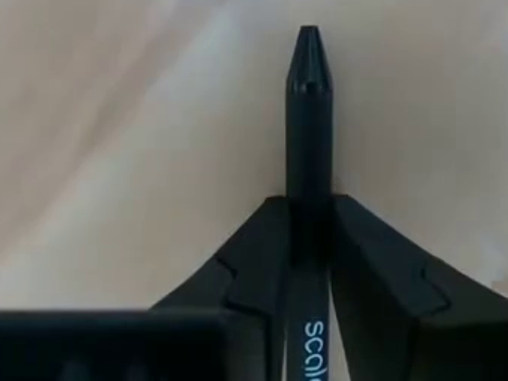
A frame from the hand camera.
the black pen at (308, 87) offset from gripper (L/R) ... left: 0.2 centimeters
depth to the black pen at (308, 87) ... 9.7 centimeters
